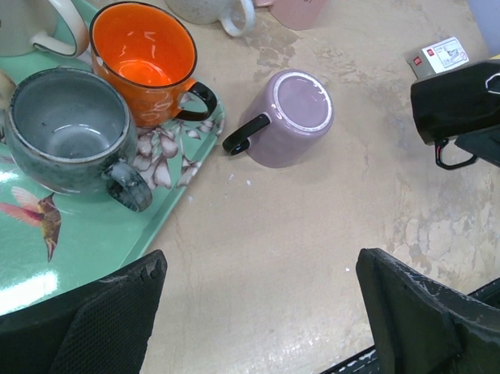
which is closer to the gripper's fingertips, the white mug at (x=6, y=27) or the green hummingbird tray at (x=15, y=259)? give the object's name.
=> green hummingbird tray
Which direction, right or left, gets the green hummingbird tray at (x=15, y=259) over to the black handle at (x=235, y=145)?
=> right
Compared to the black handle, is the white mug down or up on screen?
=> up
